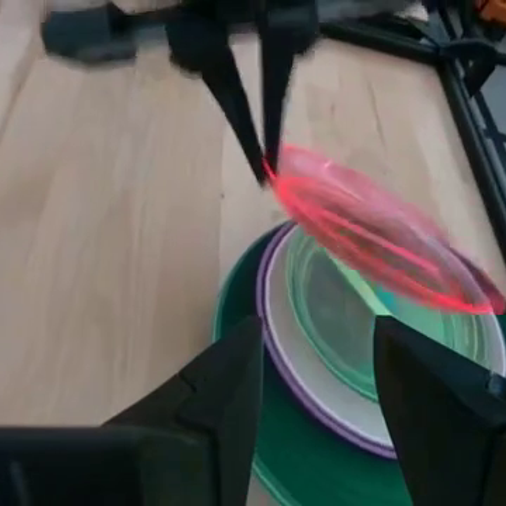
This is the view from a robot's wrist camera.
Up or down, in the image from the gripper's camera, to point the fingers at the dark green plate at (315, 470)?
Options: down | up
down
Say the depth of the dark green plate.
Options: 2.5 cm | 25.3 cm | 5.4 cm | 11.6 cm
25.3 cm
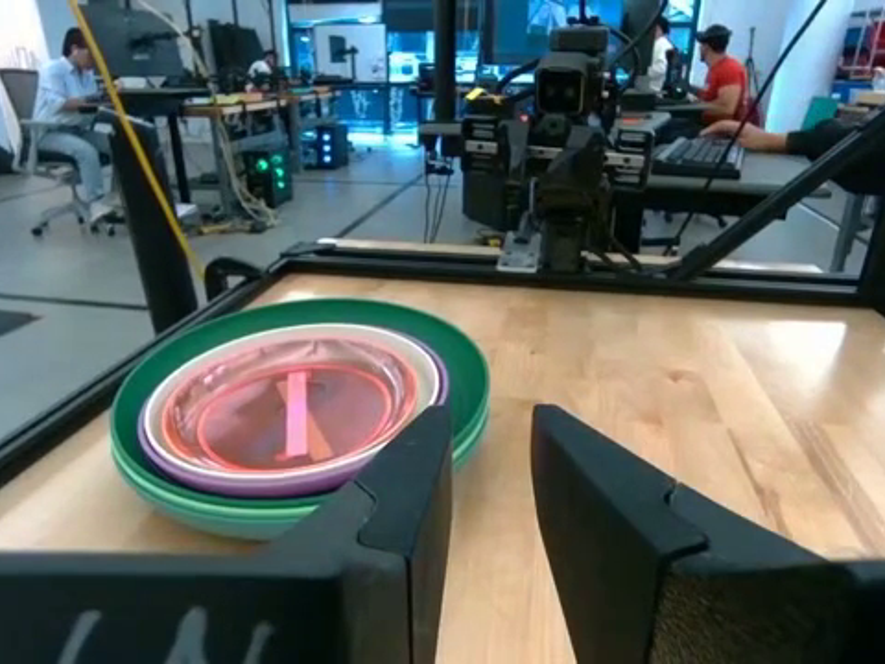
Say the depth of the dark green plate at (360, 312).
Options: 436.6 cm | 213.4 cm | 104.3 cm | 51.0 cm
51.0 cm
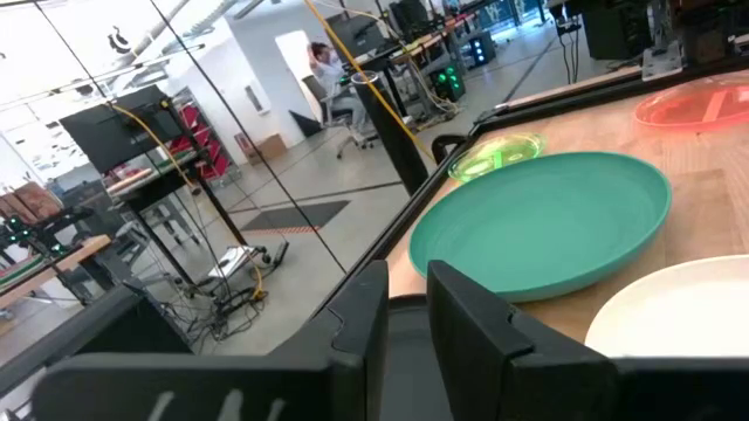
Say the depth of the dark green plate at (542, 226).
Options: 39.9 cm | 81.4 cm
39.9 cm
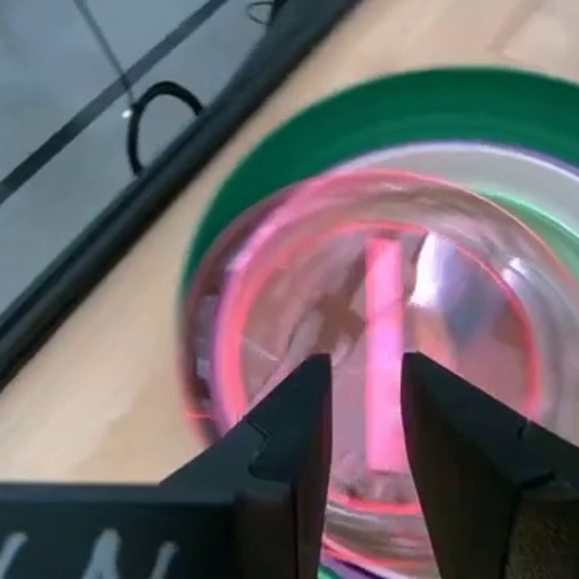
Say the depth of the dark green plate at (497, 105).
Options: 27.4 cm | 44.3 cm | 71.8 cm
27.4 cm
